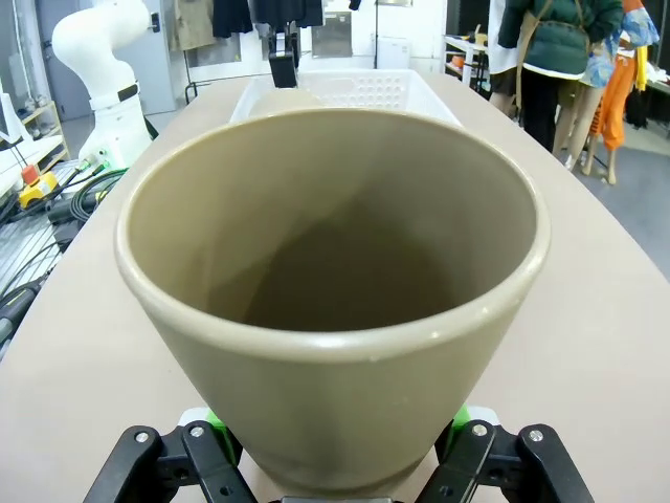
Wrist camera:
[INFO] true distance pixel (447, 51) to pixel (461, 61): 0.34 meters
[INFO] pixel (65, 344)/pixel (85, 441) farther from lens: Pixel (65, 344)
[INFO] distance from camera to pixel (26, 115): 2.15 meters
[INFO] distance pixel (26, 115) to pixel (65, 344): 3.24 meters
[INFO] pixel (447, 51) or pixel (481, 77) in front: Pixel (481, 77)
[INFO] pixel (85, 441) distance from pixel (42, 43): 5.23 meters
[INFO] depth to pixel (461, 61): 2.69 meters
